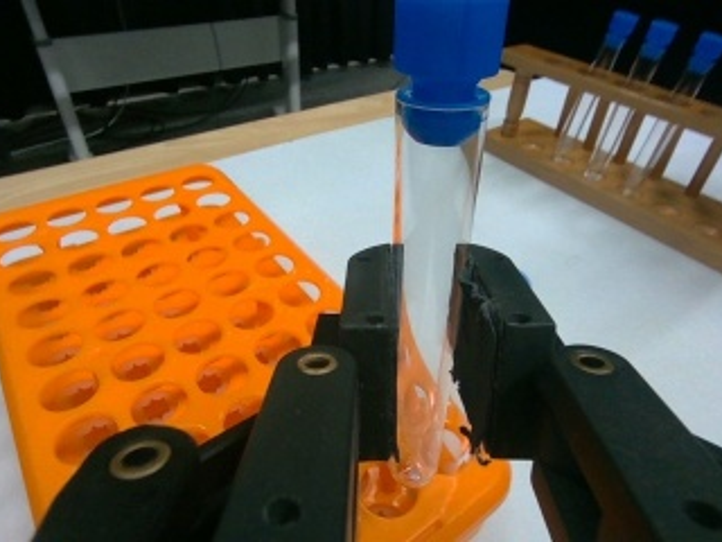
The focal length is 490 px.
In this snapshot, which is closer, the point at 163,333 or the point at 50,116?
the point at 163,333

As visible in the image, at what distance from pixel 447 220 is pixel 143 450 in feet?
0.165

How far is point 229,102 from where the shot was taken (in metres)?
2.079

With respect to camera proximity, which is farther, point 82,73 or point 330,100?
point 330,100

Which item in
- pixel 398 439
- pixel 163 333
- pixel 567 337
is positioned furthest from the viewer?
pixel 567 337

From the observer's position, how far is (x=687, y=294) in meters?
0.295

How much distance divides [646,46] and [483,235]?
0.165 m

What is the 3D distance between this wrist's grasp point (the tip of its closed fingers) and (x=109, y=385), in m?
0.121

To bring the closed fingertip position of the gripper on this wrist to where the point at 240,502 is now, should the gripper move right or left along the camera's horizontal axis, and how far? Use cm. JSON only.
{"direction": "left", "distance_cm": 2.6}

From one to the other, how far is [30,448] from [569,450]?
0.159m

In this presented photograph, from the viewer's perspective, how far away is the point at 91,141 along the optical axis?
5.782 feet

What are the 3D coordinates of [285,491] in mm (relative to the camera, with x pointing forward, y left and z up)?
(51, 8, -23)

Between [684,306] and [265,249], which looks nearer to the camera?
[265,249]

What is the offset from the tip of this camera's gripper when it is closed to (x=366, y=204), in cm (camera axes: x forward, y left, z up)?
(24.7, 0.9, 5.6)

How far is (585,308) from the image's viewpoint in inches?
11.11

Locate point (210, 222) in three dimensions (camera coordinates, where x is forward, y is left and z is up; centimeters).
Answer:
(25.1, 7.6, 2.5)

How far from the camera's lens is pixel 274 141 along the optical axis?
0.480m

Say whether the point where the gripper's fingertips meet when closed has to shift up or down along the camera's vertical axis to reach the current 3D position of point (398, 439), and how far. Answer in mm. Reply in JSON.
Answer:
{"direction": "down", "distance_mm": 24}

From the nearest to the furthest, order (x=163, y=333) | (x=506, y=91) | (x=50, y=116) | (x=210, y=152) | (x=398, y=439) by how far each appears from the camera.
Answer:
(x=398, y=439)
(x=163, y=333)
(x=210, y=152)
(x=506, y=91)
(x=50, y=116)

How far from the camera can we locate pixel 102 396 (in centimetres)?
16.9

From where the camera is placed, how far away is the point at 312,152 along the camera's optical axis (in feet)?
1.376

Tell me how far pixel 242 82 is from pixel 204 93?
0.591 ft

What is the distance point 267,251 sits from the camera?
0.768 feet

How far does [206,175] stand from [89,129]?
1833mm

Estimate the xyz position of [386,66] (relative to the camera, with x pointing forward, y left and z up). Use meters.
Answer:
(2.521, -0.136, 1.054)

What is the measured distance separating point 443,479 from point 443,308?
90 millimetres

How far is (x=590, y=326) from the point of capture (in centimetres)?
27.2
